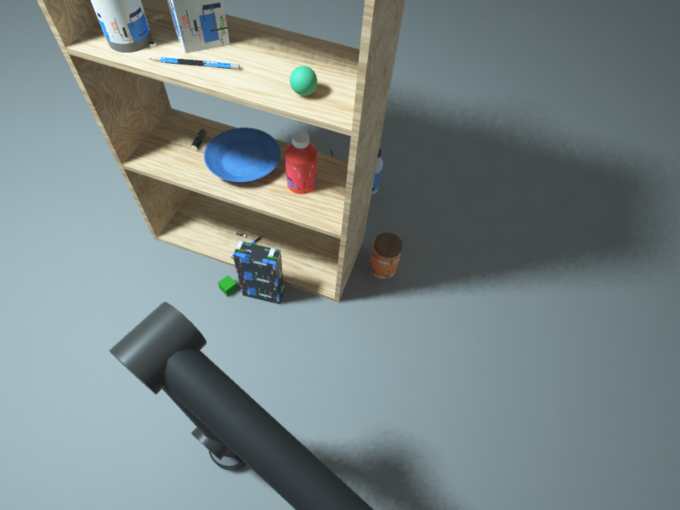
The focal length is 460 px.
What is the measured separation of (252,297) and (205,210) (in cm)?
28.3

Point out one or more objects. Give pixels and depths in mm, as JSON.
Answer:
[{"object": "bottle", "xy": [301, 164], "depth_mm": 824}, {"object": "pencil", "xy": [196, 63], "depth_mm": 686}, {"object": "ball", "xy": [303, 80], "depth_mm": 637}, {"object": "cube", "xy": [228, 286], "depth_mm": 1036}]

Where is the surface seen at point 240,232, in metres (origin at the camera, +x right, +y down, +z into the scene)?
(-0.247, -0.056, 1.141)

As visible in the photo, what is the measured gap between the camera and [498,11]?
1.801 metres

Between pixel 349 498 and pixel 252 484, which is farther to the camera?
pixel 252 484

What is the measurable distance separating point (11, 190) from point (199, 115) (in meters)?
0.534

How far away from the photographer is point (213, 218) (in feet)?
3.808

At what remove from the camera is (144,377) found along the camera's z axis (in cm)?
44.2

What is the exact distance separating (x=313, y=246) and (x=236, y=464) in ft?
1.695

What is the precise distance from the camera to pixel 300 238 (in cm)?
114.2

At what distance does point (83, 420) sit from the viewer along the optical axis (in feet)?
2.922

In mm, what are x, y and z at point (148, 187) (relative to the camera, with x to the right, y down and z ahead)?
(-426, -150, 1017)

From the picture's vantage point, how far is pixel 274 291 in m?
1.001

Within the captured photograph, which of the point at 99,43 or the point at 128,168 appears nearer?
the point at 99,43

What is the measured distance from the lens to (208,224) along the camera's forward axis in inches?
45.21

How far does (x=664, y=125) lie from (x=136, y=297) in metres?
1.655

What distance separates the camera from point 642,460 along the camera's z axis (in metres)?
0.910
